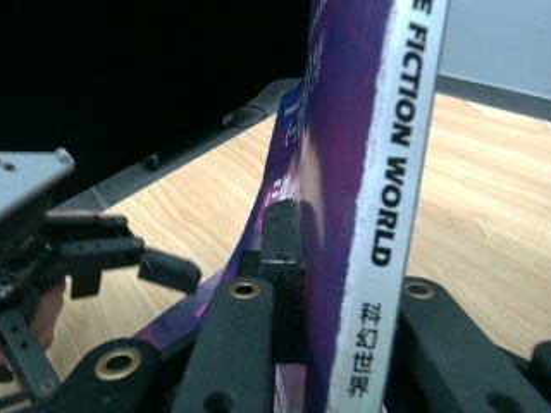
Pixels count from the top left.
the point at x=517, y=198/the point at x=186, y=49 closer to camera:
The point at x=517, y=198.
the point at x=526, y=226 z distance from camera:
0.30 meters.
estimated 3D distance, the point at x=174, y=74 to the point at x=522, y=109:
1.33 meters.
nearest to cam (the point at x=174, y=74|the point at x=90, y=47):
The point at x=90, y=47.
the point at x=522, y=109 distance from viewpoint:
1.42 meters.
depth at the point at x=176, y=19:
1.29 meters.
distance the point at x=176, y=19 to the point at x=526, y=226:
1.31 meters.
